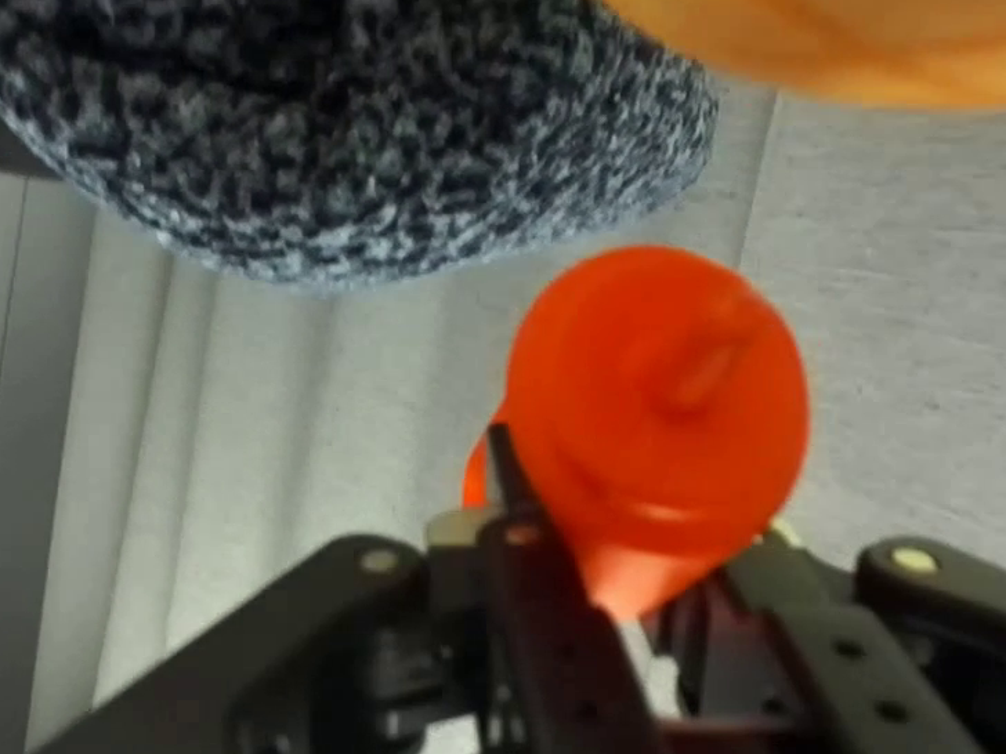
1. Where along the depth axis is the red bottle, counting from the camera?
Roughly 118 mm from the viewpoint.
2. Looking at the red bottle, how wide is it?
35 mm wide.
